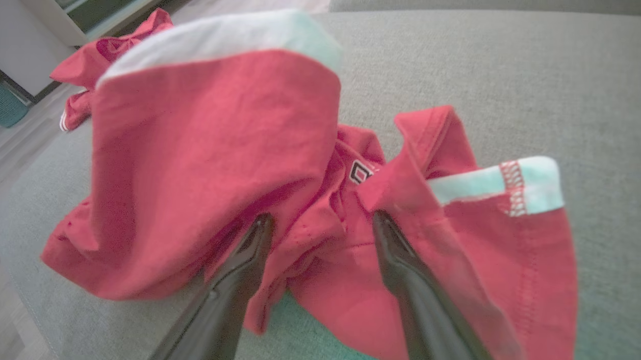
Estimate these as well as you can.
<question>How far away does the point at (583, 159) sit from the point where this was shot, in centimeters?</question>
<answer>It's roughly 13.8 cm from the lens.</answer>
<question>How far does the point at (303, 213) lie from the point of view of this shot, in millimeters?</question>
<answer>I'd say 106 mm.</answer>
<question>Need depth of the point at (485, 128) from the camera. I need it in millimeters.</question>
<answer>That's 167 mm.</answer>
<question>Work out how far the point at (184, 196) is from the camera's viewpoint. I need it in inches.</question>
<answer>I'd say 4.4 in.</answer>
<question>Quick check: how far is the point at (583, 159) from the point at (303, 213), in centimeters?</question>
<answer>Looks like 16.1 cm.</answer>
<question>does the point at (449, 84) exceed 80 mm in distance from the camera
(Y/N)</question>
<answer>Y</answer>
